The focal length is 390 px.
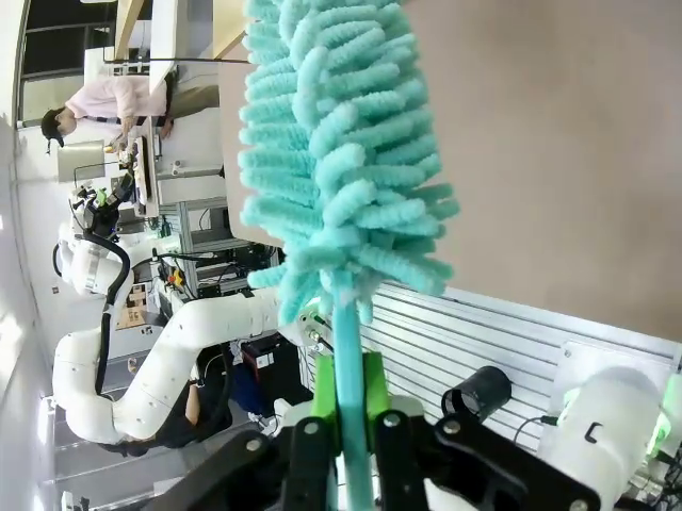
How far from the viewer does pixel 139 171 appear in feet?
6.825

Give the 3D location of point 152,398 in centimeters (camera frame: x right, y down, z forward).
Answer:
(-41.1, 29.8, 73.4)

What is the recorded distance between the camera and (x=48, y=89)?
4084 mm

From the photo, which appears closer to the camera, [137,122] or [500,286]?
[500,286]

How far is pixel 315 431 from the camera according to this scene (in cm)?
9.8

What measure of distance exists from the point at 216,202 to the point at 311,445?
243.8 cm

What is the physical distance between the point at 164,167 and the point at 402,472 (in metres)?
2.362

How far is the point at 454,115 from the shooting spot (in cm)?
43.4

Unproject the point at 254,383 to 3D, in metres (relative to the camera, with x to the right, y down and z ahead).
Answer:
(-0.534, 0.746, 2.239)

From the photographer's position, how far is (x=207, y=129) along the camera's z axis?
3.380 m

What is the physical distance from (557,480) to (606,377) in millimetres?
484

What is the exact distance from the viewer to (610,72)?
271 mm

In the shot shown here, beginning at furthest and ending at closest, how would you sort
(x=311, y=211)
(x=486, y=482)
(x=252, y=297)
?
(x=252, y=297) → (x=311, y=211) → (x=486, y=482)

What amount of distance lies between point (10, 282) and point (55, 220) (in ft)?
4.895

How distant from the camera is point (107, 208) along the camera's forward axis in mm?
810

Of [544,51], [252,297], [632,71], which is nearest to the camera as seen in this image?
[632,71]

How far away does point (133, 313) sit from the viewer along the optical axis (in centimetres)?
290.5

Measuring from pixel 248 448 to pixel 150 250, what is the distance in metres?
2.396

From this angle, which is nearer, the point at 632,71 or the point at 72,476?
the point at 632,71

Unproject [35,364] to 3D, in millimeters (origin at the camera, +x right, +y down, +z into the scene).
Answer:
(-4235, 1418, 3991)

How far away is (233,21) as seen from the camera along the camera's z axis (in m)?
0.517

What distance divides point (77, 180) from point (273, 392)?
4.779 m
